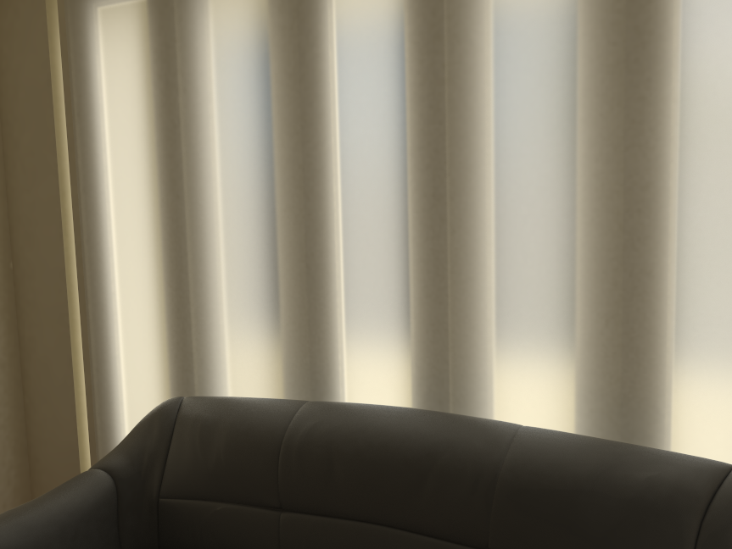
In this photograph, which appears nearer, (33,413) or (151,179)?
(151,179)

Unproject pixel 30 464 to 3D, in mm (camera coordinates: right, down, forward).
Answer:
(-1597, 908, 3566)

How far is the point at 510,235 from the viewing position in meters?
2.35

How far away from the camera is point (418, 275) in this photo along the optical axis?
2514 millimetres

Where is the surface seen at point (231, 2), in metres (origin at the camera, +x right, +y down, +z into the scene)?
(-0.49, -0.99, 2.75)

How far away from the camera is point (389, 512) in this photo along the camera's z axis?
7.09 ft

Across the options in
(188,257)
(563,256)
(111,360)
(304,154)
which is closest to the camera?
(563,256)

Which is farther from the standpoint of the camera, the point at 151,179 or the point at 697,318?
the point at 151,179

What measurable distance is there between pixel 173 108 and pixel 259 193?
0.51m

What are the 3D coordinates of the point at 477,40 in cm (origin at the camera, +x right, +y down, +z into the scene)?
(35, -72, 234)

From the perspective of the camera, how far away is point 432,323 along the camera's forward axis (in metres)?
2.51

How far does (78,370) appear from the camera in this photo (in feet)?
11.1

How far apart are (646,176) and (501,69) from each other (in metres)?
0.55

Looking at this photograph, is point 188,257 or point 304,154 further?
point 188,257

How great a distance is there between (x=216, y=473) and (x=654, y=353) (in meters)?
1.42

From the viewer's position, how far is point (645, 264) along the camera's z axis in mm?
2177

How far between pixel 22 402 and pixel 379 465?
214 cm

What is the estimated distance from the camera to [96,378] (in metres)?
3.27

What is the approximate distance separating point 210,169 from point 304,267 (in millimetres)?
548

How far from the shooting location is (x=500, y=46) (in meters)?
2.31

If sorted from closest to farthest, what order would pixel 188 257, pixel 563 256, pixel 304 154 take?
pixel 563 256 < pixel 304 154 < pixel 188 257

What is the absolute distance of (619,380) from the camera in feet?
7.35

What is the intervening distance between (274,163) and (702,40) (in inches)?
56.6
